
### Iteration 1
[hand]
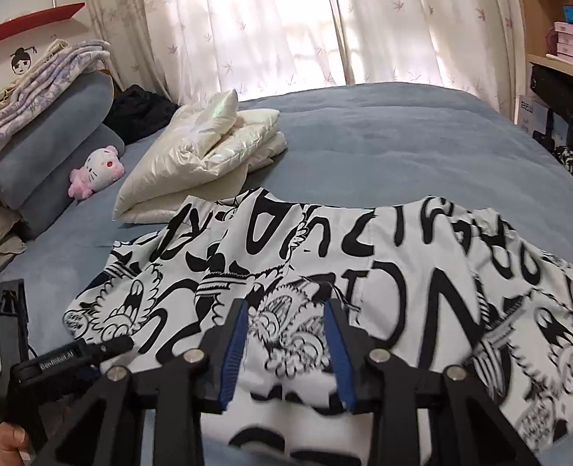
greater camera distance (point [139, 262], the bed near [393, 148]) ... the bed near [393, 148]
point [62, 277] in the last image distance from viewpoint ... 39.4 cm

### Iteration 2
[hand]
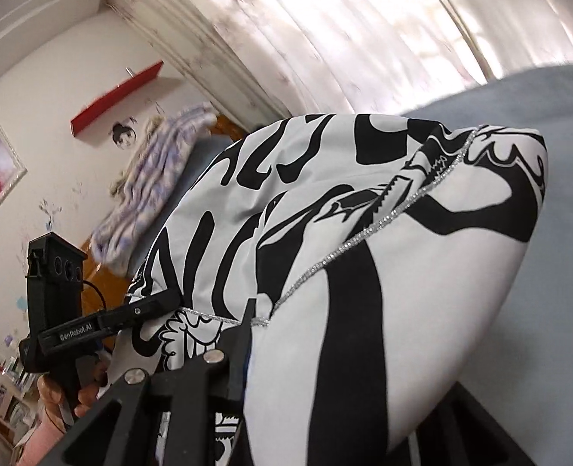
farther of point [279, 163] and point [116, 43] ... point [116, 43]
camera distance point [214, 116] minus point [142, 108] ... -51.4 cm
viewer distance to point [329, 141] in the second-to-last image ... 58.3 cm
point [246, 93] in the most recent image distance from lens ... 137.3 cm
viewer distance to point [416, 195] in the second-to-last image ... 36.1 cm
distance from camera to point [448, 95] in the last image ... 85.1 cm
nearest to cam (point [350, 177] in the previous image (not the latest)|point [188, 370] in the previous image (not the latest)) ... point [188, 370] in the previous image (not the latest)
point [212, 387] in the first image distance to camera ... 6.8 cm
